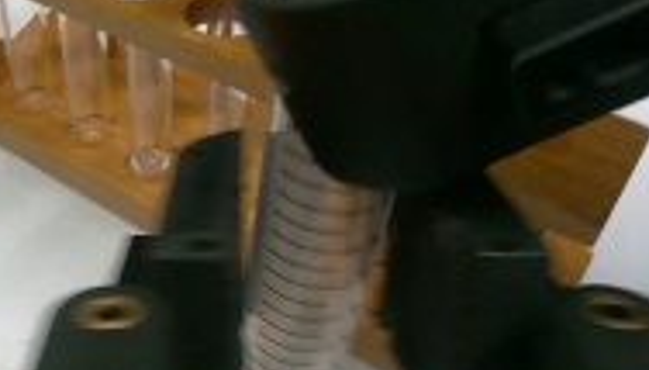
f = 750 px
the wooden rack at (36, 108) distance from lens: 26.9cm
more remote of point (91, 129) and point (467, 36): point (91, 129)
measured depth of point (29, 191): 26.1cm
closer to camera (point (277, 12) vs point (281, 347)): point (277, 12)
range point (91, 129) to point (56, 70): 4.6cm
